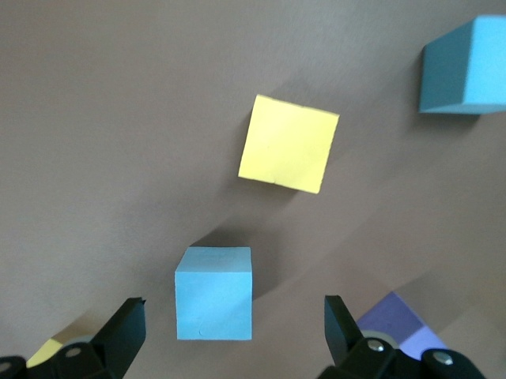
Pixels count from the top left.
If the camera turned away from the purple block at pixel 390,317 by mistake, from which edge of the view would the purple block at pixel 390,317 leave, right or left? right
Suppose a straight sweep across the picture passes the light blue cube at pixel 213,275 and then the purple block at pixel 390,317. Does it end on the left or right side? right
